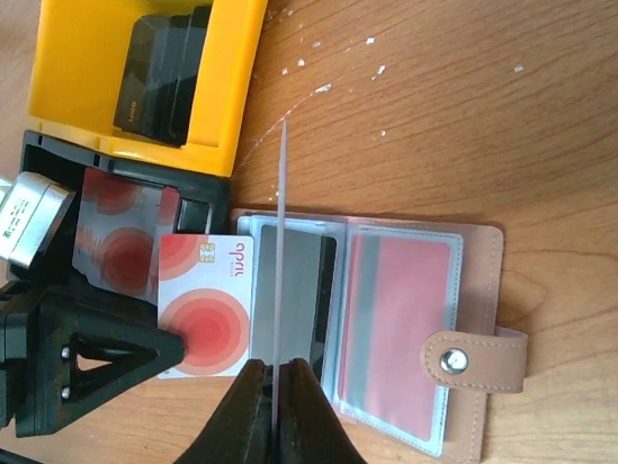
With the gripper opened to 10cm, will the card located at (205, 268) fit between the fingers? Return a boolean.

True

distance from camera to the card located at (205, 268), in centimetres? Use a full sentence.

The camera sees the card located at (205, 268) at a depth of 25.4cm.

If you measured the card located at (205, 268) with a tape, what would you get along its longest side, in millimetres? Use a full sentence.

In the real world, the longest dimension of the card located at (205, 268) is about 84mm.

